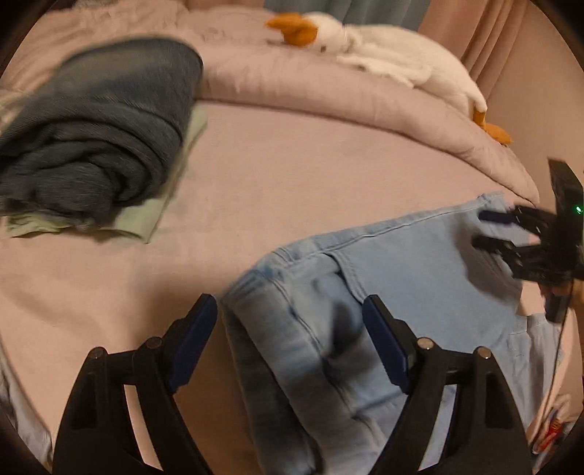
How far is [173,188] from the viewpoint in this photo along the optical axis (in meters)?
0.17

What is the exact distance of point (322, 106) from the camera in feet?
0.88

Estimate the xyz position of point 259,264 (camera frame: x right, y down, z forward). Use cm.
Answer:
(-2.1, 1.7, 14.4)

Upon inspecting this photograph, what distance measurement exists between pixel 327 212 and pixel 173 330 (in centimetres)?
15.7

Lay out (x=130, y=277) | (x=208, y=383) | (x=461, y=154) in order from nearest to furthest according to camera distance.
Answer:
(x=208, y=383)
(x=130, y=277)
(x=461, y=154)

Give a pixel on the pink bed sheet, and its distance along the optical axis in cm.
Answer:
(256,183), 19.8 cm

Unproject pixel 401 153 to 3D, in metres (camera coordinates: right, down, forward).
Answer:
(0.166, -0.130, 0.294)

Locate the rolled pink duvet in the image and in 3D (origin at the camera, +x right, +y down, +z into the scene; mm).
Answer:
(310, 91), at (24, -195, 252)

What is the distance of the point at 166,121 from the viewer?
11.5cm

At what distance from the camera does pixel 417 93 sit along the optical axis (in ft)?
1.02

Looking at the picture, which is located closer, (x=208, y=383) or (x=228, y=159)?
(x=208, y=383)

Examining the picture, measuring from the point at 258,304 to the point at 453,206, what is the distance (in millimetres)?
293

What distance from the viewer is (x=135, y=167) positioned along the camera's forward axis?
102 millimetres

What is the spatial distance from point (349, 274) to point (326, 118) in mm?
244

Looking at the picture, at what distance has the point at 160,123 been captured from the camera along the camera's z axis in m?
0.11

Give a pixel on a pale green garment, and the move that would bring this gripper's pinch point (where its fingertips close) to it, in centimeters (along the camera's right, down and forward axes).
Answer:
(139,219), offset (-10.9, -4.8, 0.2)

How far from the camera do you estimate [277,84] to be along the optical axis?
0.24 m

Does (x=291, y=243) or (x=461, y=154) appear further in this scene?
(x=461, y=154)

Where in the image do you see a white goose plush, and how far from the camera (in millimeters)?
[383,55], 378 millimeters

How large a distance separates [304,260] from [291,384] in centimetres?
8.1

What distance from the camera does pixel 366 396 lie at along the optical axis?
104mm
